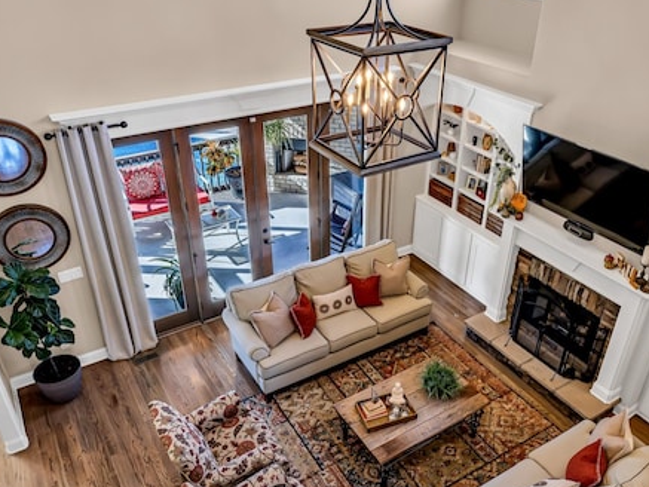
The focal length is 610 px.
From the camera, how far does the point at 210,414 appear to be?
4.90m

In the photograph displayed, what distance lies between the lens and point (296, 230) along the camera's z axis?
740cm

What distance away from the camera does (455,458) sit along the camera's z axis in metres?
5.27

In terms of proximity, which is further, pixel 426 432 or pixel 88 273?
pixel 88 273

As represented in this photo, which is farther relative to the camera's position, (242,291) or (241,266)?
(241,266)

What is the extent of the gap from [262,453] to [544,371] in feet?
10.1

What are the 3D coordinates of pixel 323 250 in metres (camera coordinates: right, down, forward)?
(-0.01, 0.08, 7.59)

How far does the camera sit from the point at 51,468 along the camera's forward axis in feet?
17.4

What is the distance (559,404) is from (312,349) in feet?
8.13

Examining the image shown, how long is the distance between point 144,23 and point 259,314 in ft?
9.13

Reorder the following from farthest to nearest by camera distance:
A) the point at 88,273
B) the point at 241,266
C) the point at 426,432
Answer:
1. the point at 241,266
2. the point at 88,273
3. the point at 426,432

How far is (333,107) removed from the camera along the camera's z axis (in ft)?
10.8

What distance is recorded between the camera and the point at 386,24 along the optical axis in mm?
3185

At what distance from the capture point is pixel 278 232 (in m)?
7.33

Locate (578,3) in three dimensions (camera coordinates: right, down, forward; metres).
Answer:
(2.20, -2.07, 5.15)

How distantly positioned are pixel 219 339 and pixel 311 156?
229 cm

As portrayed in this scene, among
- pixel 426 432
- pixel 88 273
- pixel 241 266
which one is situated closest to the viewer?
pixel 426 432

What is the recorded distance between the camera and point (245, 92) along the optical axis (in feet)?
19.7

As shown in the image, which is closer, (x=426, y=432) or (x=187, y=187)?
(x=426, y=432)

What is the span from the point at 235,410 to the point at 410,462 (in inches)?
63.0

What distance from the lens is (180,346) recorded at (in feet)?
22.0

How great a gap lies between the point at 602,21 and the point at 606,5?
129 millimetres

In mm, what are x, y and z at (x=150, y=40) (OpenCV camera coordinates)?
(-1516, -1775, 5427)
